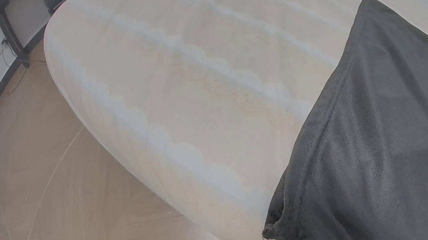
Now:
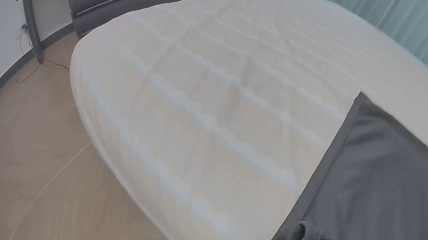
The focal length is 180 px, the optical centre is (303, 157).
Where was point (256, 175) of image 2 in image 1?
[233, 90]
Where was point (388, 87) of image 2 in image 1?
[398, 10]
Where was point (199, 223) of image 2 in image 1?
[160, 162]
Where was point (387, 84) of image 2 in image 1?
[396, 8]
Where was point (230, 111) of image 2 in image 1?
[201, 27]
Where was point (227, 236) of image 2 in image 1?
[194, 173]
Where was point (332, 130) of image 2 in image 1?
[334, 41]
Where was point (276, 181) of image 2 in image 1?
[261, 96]
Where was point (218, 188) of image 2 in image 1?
[181, 111]
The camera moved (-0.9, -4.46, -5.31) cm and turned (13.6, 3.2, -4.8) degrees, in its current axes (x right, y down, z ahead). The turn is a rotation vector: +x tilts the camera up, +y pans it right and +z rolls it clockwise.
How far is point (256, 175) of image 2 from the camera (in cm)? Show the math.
Match in image 1: (233, 90)
Lens distortion: too large to triangulate
Estimated depth ~ 19.0 cm
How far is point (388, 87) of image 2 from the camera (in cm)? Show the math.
Match in image 1: (398, 10)
Lens distortion: too large to triangulate
Estimated depth ~ 45.2 cm
